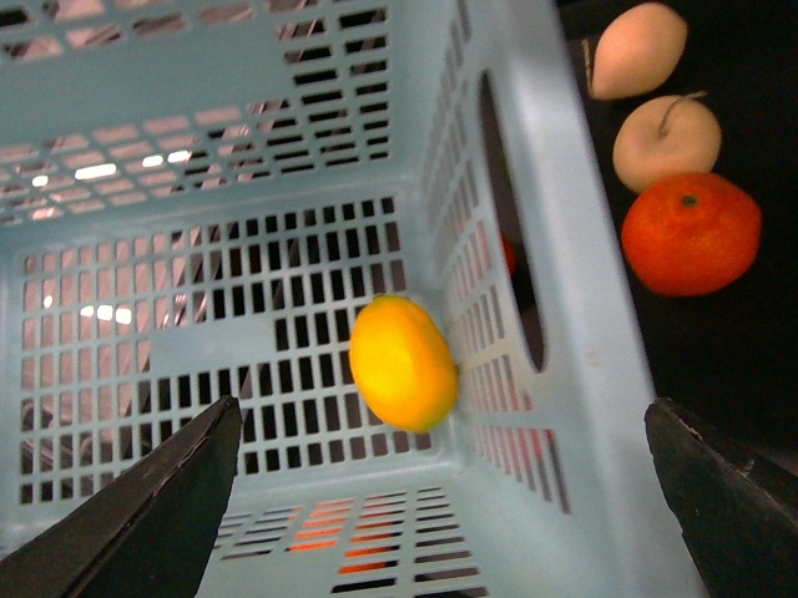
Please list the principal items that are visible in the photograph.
Slatted basket, fruit-like objects, dark gripper fingers.
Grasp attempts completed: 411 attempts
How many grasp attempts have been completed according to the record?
According to the record, 411 attempts have been completed.
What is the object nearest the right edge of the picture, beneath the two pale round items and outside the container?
It is a round, orange-red fruit resembling a tangerine or persimmon.
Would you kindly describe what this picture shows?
The picture shows a close view from above of a pale blue plastic basket holding a yellow item, with several fruit-like objects on a dark surface beside it and two dark gripper fingers at the lower corners.
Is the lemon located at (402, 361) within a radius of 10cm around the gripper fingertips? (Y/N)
N
